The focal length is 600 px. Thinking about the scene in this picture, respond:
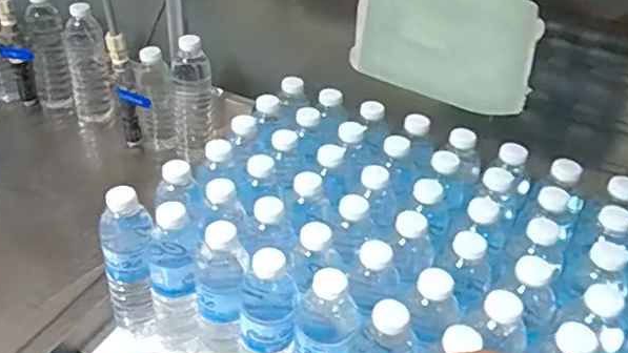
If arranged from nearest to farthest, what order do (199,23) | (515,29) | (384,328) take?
1. (384,328)
2. (515,29)
3. (199,23)

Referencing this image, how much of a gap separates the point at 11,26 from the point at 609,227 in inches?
37.98

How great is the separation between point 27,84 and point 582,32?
101.2 cm

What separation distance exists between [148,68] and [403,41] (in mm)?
390

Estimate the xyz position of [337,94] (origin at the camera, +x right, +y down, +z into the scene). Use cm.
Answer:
(3.2, -11.5, 83.4)

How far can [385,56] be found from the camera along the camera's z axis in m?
0.814

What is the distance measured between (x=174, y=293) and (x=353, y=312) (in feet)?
0.666

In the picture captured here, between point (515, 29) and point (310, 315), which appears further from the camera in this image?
point (515, 29)

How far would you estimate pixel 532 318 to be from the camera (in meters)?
0.598

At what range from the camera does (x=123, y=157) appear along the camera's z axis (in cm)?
99.4

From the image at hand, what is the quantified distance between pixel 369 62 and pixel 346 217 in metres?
0.278

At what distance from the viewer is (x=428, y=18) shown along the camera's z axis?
758 millimetres

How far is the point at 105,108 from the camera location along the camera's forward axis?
103.8cm

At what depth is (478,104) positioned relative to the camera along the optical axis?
0.786 meters

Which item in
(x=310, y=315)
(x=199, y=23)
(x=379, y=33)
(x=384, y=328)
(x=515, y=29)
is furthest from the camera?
(x=199, y=23)

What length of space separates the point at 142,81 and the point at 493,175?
1.751 ft

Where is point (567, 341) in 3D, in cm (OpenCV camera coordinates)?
(21.4, 14.0, 52.9)

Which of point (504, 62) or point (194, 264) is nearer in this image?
point (194, 264)

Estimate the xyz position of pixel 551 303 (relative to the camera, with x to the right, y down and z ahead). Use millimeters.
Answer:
(231, 123, 606)

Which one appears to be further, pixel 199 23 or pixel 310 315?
pixel 199 23

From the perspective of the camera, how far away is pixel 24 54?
3.240ft

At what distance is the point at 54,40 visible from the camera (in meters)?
1.015

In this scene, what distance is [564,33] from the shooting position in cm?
109.4
